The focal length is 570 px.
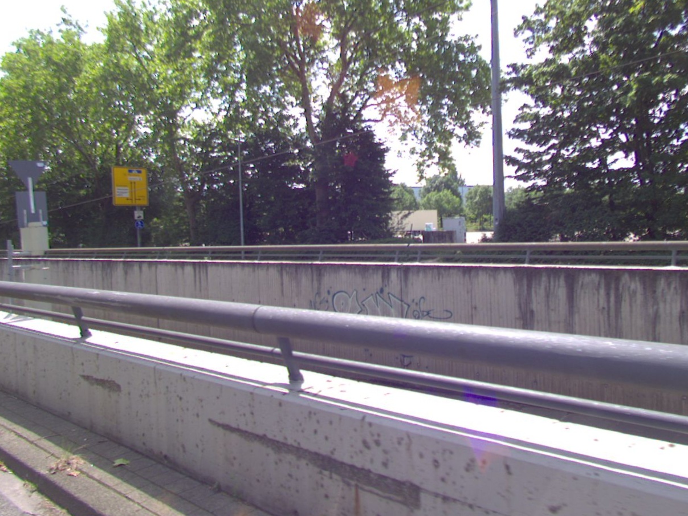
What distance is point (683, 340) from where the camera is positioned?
8.42 m

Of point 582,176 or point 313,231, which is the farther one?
point 313,231

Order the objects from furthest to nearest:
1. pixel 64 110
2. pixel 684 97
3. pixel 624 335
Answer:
pixel 64 110 > pixel 684 97 > pixel 624 335

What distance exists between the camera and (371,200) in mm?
28987

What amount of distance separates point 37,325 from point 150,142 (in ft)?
58.8

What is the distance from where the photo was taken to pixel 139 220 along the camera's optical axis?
41153mm

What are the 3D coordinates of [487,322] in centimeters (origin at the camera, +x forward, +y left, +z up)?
(1068, -271, -119)

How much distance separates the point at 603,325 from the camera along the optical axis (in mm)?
9218

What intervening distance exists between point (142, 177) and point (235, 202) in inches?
417

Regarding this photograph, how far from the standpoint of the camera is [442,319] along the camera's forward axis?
1135 centimetres

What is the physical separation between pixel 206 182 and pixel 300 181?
644cm

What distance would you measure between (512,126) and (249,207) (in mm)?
19077

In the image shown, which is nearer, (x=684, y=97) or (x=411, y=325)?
(x=411, y=325)

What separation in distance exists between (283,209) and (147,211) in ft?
52.6

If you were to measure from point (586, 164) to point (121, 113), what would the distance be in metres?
32.8

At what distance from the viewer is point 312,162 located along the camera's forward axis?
31203 millimetres

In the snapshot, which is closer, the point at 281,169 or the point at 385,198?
the point at 385,198

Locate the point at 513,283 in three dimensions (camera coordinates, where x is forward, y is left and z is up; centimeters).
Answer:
(1027, -310, -46)

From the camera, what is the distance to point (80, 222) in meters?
48.5

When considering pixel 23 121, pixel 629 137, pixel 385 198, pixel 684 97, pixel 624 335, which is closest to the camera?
pixel 624 335

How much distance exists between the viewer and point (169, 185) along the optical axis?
39580 millimetres

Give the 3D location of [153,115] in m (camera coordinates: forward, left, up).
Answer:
(42.14, 13.95, 10.19)

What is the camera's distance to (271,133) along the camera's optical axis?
3151 centimetres
